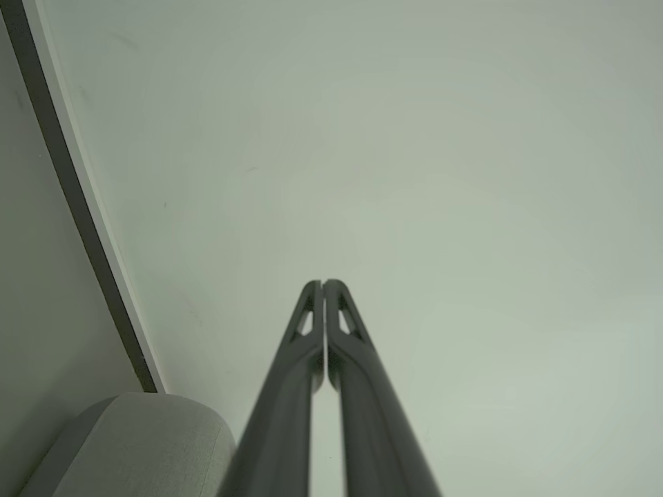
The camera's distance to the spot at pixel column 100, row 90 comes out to 55.9 centimetres.
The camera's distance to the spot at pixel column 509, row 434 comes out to 102.7 centimetres.
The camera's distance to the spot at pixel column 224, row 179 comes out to 63.7 centimetres.
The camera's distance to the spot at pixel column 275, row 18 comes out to 51.8 centimetres.
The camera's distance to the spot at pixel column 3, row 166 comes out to 51.1 centimetres.
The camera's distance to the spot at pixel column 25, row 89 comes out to 54.6 centimetres.
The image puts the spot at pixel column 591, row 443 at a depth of 105.0 centimetres.
